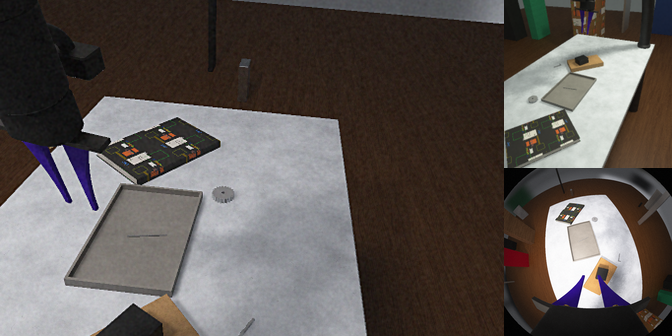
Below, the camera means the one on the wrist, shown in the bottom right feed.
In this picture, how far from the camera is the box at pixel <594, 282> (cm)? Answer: ~30.5 cm
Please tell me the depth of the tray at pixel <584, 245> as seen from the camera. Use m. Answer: ~0.369 m
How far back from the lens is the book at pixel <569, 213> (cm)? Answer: ~40.7 cm
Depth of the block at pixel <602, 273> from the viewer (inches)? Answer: ~11.2 in
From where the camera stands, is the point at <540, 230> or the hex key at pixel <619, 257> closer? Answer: the hex key at pixel <619, 257>
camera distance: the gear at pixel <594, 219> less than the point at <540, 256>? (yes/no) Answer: yes
